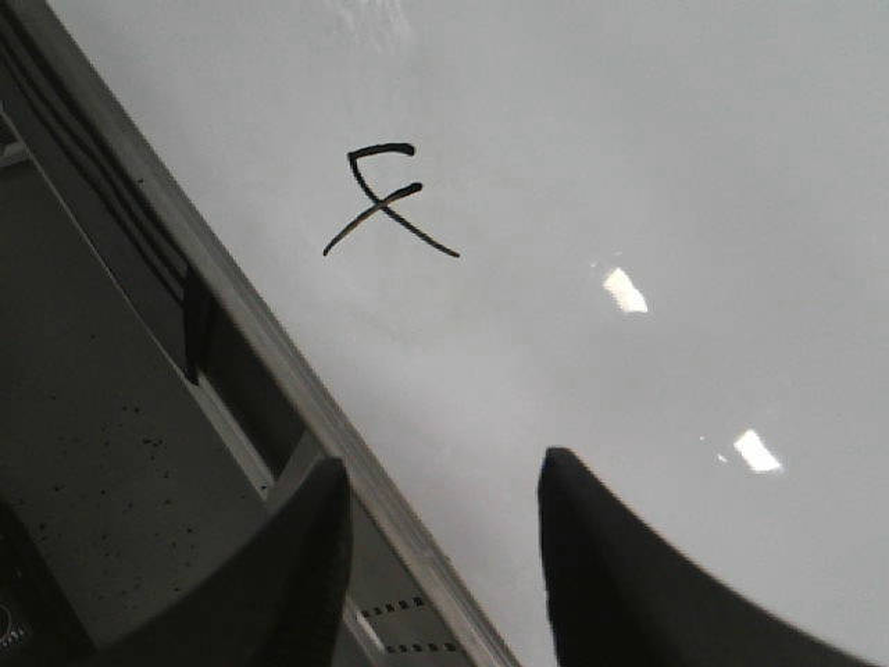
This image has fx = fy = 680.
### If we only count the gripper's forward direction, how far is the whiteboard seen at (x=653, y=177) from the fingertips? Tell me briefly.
Estimated 17.0 cm.

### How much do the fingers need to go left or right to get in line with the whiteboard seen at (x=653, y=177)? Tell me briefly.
About 8.1 cm right.

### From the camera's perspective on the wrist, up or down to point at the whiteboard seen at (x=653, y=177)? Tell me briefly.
Up from the camera's view.

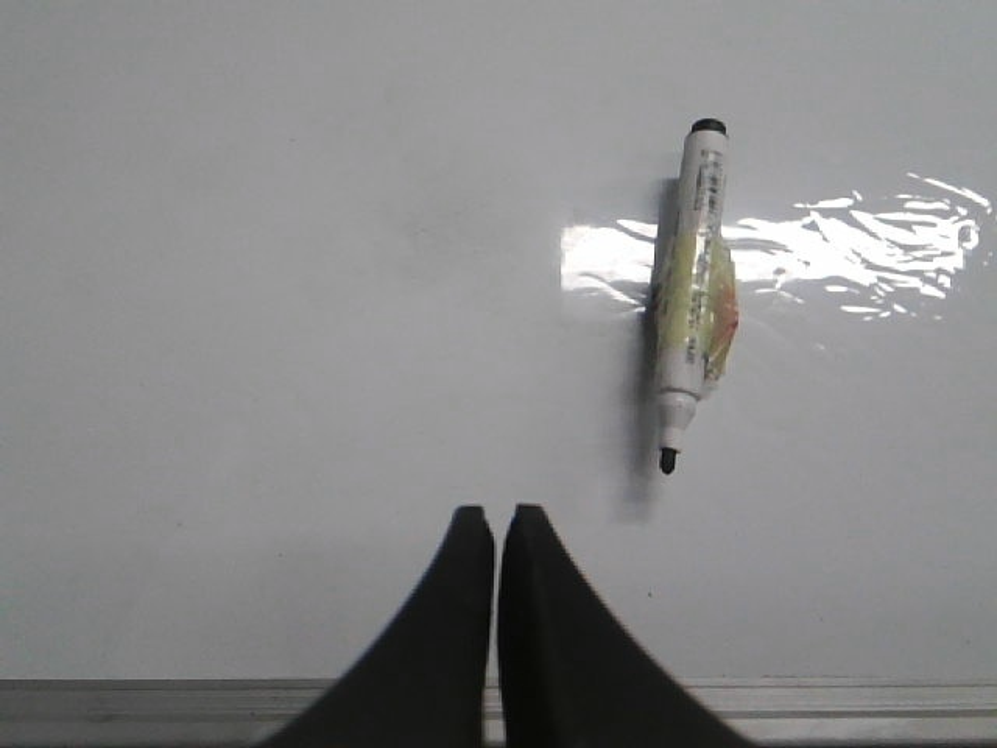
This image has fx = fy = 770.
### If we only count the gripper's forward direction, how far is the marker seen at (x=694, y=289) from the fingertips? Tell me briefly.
Estimated 14.6 cm.

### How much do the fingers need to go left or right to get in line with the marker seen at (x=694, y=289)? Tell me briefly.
About 6.7 cm right.

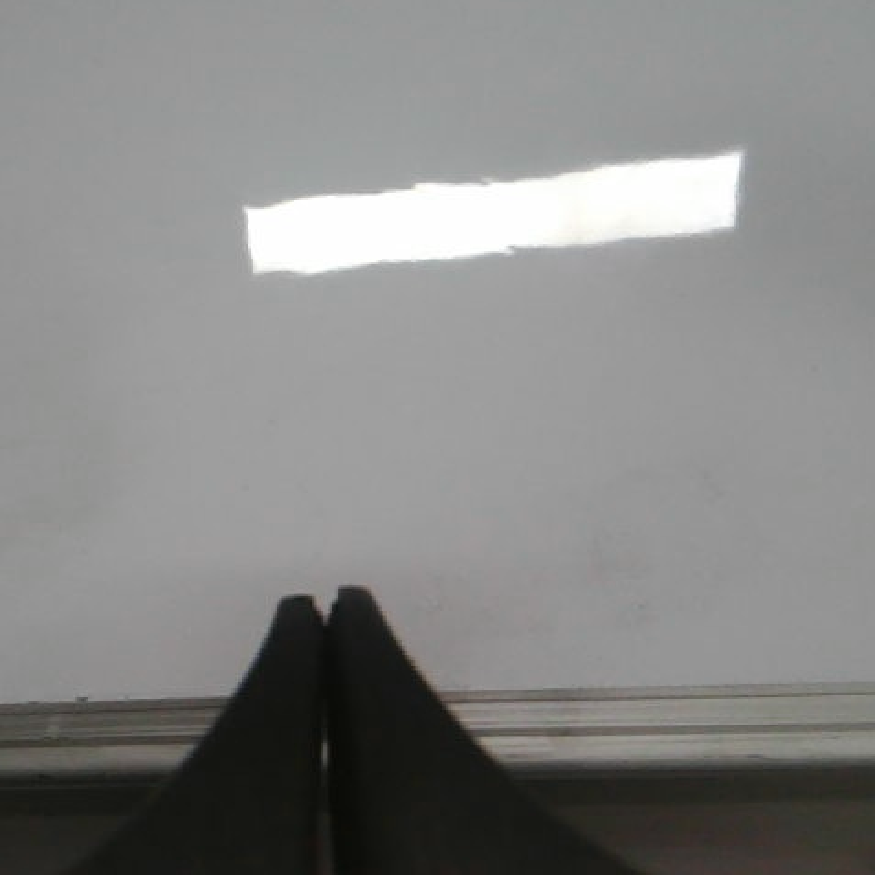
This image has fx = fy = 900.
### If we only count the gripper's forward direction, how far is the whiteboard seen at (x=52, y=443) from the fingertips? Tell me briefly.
Estimated 14.7 cm.

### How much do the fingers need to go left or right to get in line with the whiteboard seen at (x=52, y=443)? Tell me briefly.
About 8.0 cm left.

